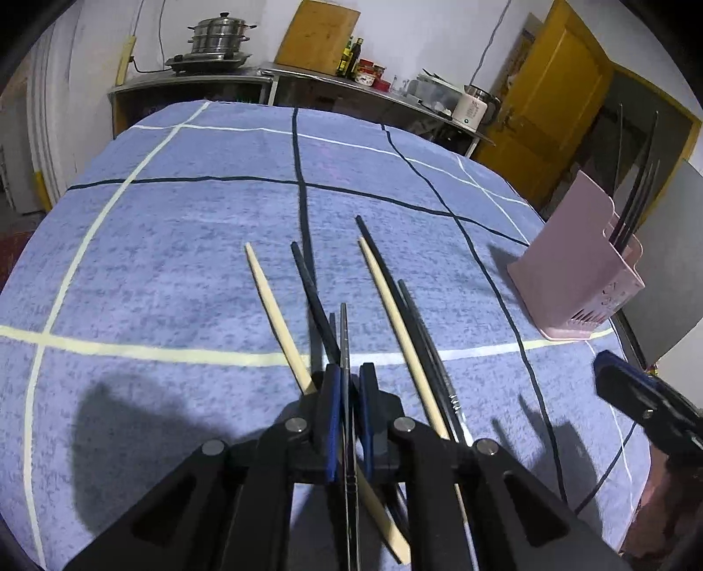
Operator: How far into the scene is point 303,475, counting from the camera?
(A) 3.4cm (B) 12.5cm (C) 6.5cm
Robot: (C) 6.5cm
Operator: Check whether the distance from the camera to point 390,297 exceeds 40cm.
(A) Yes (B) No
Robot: (B) No
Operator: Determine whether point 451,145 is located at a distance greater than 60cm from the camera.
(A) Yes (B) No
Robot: (A) Yes
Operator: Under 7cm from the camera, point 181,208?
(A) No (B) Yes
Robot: (A) No
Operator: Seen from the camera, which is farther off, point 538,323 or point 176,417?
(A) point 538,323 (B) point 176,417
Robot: (A) point 538,323
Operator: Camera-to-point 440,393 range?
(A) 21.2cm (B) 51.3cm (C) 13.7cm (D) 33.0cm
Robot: (C) 13.7cm
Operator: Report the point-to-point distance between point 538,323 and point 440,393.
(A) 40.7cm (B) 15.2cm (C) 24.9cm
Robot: (B) 15.2cm
